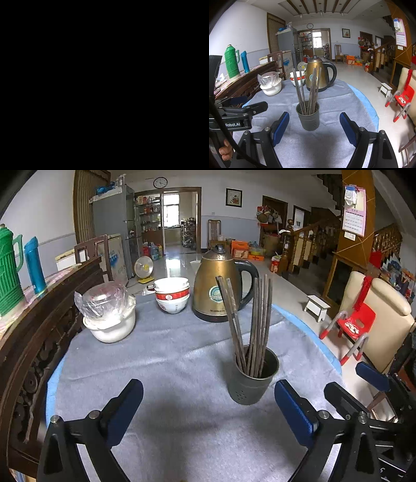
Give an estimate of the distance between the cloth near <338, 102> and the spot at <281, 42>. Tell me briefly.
My estimate is 10.0 feet.
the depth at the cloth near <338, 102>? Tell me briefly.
Looks like 1.4 feet.
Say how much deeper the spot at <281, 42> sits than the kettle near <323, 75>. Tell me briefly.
Around 6.2 feet deeper.
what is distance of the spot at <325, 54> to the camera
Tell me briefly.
Its depth is about 14.9 feet.
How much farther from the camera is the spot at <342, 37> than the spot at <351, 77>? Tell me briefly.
Depth difference is 4.4 feet.
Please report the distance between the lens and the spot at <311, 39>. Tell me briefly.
It's 12.7 feet away.
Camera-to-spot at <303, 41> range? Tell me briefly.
Close to 12.9 feet.
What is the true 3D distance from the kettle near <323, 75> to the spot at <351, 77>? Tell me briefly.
6.7 feet
